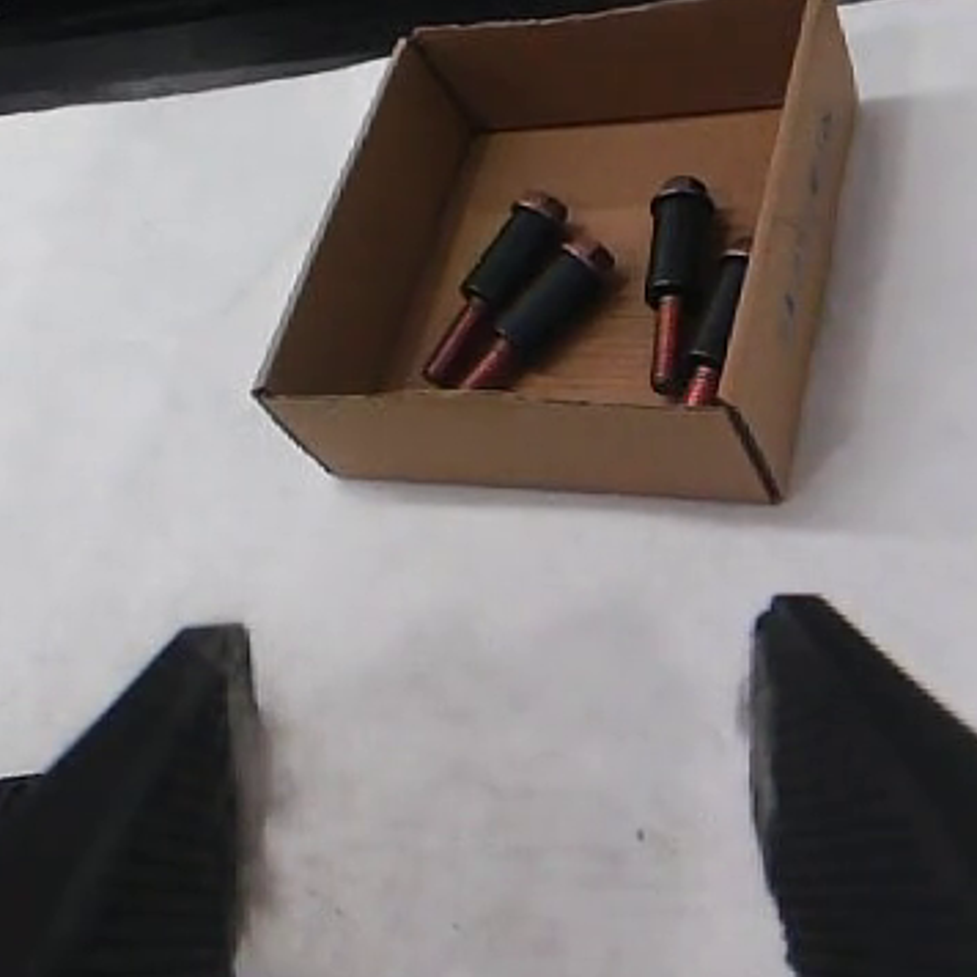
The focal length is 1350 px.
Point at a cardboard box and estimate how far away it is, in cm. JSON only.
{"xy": [775, 303], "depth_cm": 35.3}
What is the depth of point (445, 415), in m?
0.364
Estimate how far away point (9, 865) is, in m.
0.083
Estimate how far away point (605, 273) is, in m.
0.413
